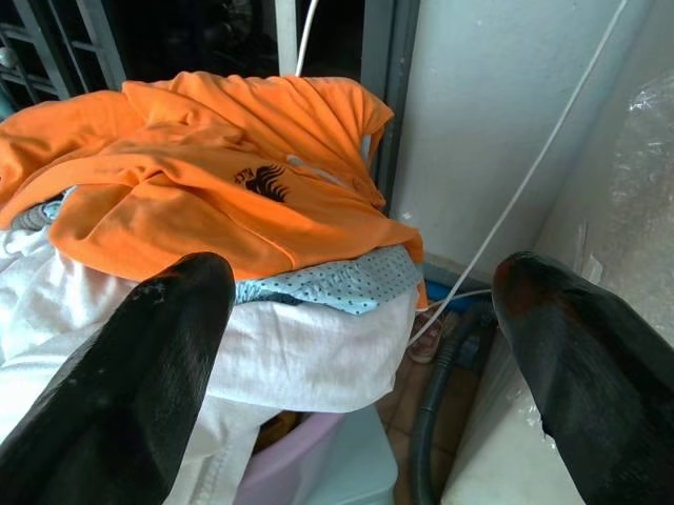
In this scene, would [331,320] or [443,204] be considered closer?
[331,320]

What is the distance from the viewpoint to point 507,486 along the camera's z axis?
49.8cm

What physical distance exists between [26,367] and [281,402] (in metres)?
0.106

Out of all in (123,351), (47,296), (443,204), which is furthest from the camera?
(443,204)

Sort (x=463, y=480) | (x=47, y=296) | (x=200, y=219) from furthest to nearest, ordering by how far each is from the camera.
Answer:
(x=463, y=480), (x=200, y=219), (x=47, y=296)

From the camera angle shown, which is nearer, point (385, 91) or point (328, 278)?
point (328, 278)

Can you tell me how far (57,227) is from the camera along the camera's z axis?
8.39 inches

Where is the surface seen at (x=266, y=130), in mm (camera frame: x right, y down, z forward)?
(-68, -112, 403)

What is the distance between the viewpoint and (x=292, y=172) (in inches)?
13.59

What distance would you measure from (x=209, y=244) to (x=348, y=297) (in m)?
0.079

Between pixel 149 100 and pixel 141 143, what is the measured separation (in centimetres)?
7.4

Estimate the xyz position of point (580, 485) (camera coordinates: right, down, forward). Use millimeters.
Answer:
(41, 40, 73)

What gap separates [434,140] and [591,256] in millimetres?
595

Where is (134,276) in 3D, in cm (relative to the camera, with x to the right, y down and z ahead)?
(-9.8, 1.2, 20.4)

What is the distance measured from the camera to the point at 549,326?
0.262ft

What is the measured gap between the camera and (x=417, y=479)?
0.793 m

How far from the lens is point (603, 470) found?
0.219 feet

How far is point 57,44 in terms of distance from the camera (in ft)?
3.444

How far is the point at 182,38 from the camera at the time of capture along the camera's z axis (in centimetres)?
105.5

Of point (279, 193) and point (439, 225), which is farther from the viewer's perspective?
point (439, 225)

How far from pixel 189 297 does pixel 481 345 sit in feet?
3.109

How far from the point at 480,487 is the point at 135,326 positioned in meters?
0.607

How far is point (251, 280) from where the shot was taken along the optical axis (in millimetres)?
214
